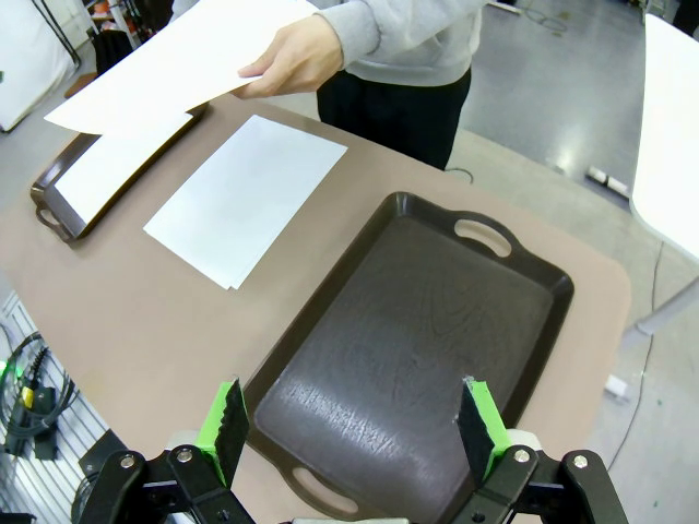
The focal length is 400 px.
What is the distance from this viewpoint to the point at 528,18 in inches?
97.57

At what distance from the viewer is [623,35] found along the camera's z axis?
2405 mm

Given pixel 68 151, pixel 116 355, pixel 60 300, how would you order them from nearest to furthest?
pixel 116 355 < pixel 60 300 < pixel 68 151

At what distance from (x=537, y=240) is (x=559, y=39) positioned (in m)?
2.786

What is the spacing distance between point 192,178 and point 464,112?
1728mm

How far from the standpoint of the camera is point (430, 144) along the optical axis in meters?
0.869

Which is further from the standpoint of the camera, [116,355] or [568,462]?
[116,355]

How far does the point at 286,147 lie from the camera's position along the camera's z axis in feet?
2.119

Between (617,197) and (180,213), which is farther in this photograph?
(617,197)

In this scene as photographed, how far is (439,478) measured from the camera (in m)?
0.399

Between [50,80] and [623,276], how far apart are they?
3849 millimetres

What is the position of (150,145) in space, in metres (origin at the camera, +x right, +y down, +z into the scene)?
(-0.396, -0.248, 0.689)

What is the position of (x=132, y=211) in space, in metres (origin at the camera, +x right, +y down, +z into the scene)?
(-0.382, -0.104, 0.618)

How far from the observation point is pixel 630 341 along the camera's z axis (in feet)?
3.179

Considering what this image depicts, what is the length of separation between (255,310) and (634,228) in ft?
6.048

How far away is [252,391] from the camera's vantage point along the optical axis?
0.449m

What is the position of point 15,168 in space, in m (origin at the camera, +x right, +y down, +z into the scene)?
(-2.438, -0.744, 2.068)

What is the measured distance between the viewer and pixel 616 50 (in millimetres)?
2279

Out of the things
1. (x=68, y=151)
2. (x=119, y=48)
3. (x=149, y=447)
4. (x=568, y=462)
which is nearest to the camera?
(x=568, y=462)

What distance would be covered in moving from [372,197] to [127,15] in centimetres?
253.0

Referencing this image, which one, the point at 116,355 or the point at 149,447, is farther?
the point at 116,355

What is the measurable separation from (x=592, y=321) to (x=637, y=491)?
1.242 meters

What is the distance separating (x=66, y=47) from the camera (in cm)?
231.8
